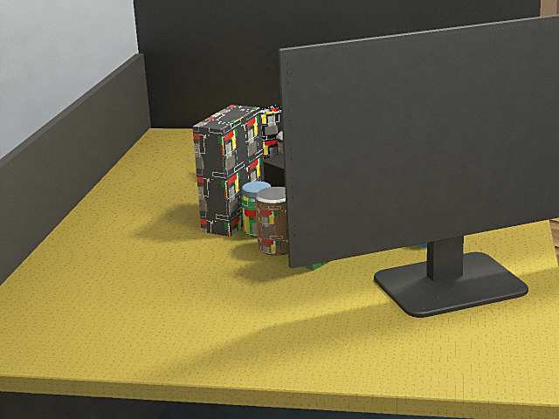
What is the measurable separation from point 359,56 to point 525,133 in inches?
13.02

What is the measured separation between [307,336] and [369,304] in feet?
0.46

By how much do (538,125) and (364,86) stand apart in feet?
1.05

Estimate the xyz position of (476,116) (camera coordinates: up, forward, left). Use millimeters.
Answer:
(147, 1531, -311)

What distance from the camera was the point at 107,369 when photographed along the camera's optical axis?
4.719ft

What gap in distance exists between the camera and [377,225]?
1.54 meters

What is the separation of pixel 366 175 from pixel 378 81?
0.484 feet

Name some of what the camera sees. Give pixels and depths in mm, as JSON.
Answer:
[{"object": "monitor", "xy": [422, 153], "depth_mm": 1523}]

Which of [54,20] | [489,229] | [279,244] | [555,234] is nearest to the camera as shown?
[489,229]

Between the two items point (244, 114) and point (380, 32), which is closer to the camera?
point (244, 114)

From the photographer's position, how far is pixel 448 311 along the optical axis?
1.55 meters

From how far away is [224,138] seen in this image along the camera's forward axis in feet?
5.89

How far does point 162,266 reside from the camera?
69.20 inches

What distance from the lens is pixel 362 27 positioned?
7.792 feet

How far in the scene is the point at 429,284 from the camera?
1622 millimetres

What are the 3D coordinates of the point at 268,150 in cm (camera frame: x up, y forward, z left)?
(12.9, 212.3, 2.4)

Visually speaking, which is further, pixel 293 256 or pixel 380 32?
pixel 380 32

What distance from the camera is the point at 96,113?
7.085 feet
